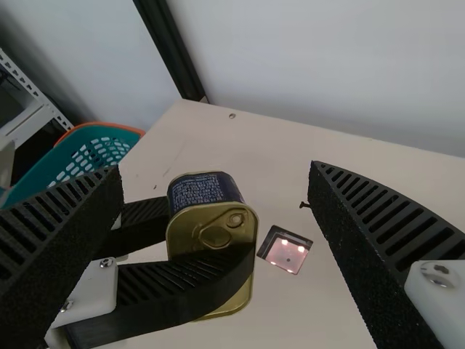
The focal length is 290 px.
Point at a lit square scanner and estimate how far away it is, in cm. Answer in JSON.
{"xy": [285, 249], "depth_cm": 38.6}
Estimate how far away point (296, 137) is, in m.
0.502
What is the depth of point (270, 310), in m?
0.345
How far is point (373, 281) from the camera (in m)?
0.074
